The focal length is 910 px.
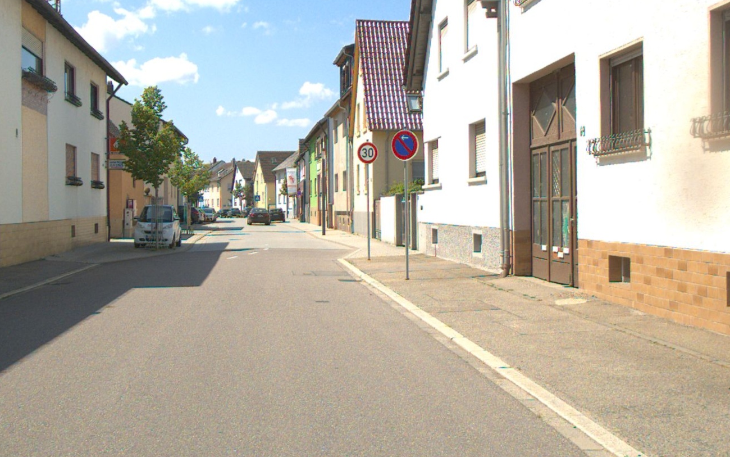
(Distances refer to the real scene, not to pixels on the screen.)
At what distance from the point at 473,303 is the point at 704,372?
621 centimetres

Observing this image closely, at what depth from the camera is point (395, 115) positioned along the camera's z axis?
42.2 meters

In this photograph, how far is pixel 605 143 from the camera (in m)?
13.5

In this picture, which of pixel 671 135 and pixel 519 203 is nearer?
pixel 671 135

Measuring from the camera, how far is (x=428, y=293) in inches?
631

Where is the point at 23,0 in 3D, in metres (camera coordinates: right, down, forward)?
(-9.48, -6.02, 24.54)

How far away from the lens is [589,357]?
9191 millimetres

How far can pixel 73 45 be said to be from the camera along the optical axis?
31549 mm

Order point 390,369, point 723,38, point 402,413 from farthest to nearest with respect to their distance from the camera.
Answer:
1. point 723,38
2. point 390,369
3. point 402,413

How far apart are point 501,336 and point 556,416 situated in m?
4.02

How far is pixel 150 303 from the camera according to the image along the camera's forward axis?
14551 millimetres

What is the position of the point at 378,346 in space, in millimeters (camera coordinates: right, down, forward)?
(153, 1250, 10174)

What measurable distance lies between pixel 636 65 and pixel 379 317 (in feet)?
16.0

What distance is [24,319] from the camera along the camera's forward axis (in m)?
12.8

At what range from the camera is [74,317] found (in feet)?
42.0

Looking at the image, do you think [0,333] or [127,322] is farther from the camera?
[127,322]

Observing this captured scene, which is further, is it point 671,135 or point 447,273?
point 447,273

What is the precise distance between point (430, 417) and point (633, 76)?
8039mm

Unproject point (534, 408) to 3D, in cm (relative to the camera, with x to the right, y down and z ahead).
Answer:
(131, 133, 718)

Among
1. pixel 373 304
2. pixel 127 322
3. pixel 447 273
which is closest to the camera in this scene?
pixel 127 322

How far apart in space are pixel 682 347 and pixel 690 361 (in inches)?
30.0

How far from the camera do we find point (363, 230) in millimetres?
45394

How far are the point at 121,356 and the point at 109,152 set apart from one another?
103ft
